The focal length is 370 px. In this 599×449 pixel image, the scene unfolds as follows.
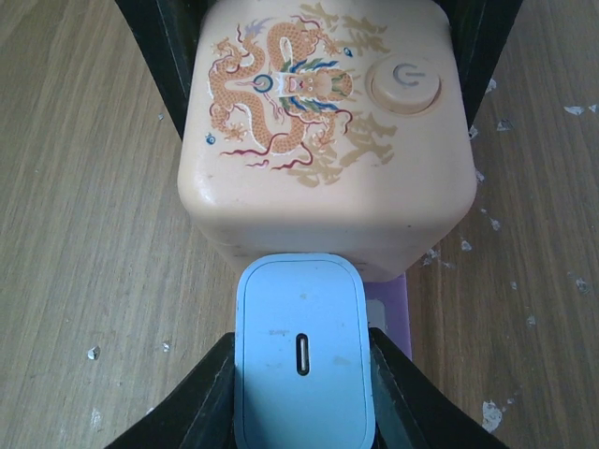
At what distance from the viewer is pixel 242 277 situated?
3.13 inches

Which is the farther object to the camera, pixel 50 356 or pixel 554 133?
pixel 554 133

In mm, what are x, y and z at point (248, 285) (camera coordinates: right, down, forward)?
(-11, 13, 78)

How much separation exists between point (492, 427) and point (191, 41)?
16.0 centimetres

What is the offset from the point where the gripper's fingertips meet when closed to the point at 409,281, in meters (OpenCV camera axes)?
(0.045, -0.010, 0.057)

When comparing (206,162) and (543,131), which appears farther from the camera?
(543,131)

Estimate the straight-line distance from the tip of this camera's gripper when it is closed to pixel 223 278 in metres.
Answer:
0.07

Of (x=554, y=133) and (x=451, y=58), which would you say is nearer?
(x=451, y=58)

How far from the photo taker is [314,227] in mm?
68

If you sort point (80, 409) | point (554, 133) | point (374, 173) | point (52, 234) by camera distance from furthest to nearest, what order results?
point (554, 133)
point (52, 234)
point (80, 409)
point (374, 173)

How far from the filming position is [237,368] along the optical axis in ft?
0.24

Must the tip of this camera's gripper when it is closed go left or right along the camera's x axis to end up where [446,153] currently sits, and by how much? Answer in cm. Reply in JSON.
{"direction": "right", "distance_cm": 2.6}

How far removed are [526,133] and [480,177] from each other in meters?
0.04

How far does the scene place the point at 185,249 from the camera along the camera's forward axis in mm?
155

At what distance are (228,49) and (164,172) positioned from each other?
105 millimetres

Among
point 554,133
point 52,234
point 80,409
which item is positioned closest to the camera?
point 80,409

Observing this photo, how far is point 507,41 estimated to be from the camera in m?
0.20

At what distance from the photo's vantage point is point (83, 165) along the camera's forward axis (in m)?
0.17

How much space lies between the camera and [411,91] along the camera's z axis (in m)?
0.07

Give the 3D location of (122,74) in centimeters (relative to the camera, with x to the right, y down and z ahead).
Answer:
(-9.1, -7.7, 18.5)

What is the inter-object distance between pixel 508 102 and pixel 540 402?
0.14 m

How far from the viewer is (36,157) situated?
16.8 centimetres

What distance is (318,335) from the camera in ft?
0.25

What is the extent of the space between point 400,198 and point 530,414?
0.12 m

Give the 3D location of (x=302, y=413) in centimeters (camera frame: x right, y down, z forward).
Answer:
(0.0, 3.6, 7.0)

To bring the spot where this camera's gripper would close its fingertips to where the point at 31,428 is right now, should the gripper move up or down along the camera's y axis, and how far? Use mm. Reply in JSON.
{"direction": "down", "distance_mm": 41}

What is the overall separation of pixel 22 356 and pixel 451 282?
0.17 metres
